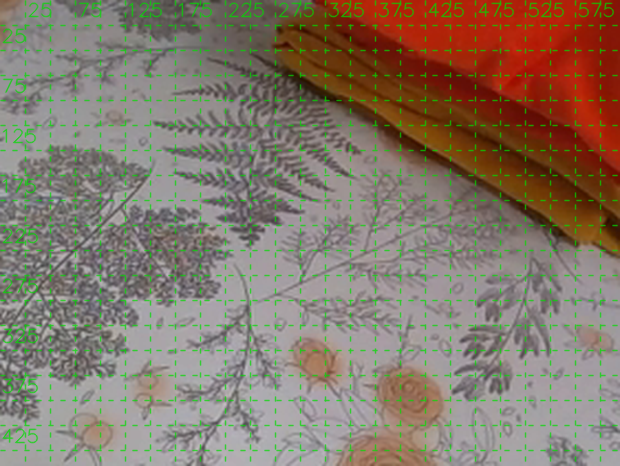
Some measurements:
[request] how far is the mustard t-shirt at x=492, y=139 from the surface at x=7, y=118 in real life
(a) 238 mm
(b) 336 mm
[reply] a
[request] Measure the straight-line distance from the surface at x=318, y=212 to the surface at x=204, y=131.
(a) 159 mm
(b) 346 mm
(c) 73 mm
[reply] c
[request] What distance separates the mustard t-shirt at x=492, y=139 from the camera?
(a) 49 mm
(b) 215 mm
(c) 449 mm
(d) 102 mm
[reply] c
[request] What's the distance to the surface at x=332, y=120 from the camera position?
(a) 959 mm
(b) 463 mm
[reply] b
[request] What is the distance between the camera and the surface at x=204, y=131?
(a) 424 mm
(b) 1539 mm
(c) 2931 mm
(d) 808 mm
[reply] a
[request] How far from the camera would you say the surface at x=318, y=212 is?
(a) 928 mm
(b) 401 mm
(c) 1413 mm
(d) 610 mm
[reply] b
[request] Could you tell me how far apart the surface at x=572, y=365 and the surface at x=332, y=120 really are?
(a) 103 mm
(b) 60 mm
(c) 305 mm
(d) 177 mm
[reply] d
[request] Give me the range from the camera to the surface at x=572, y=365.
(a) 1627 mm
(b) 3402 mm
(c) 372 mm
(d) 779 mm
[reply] c
